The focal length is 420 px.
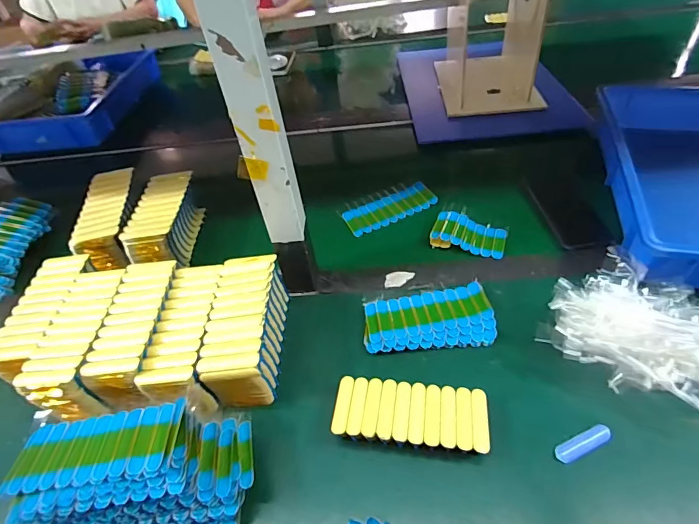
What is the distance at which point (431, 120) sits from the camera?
89.7 cm

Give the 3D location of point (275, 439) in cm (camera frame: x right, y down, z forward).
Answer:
(-7.9, 19.2, 46.2)

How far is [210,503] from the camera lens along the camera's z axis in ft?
1.28

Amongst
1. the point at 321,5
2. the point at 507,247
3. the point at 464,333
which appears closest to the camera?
the point at 464,333

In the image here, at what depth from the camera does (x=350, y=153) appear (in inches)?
58.43

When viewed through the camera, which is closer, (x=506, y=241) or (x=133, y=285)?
(x=133, y=285)

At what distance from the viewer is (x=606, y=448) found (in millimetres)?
415

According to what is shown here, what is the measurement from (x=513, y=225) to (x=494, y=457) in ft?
1.15

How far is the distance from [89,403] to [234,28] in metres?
0.41

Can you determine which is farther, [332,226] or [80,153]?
[80,153]

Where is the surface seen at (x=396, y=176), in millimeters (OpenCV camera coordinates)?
(145, -262, 1277)

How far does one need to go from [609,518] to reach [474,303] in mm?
243

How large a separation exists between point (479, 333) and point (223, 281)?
1.031 ft

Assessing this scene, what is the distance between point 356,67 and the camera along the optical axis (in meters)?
1.43

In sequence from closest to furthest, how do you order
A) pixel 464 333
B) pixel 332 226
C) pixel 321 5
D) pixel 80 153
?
pixel 464 333 < pixel 332 226 < pixel 80 153 < pixel 321 5

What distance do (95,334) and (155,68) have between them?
98.6 centimetres

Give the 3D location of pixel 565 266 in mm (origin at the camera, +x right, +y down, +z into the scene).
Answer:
(292, 6, 562)

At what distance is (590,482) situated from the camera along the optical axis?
39.8 centimetres

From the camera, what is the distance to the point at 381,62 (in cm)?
140.6

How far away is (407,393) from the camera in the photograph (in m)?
0.45

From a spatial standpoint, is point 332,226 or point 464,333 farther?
point 332,226

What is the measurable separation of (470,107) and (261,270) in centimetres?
62.8

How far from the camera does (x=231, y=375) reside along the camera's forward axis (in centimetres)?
42.8
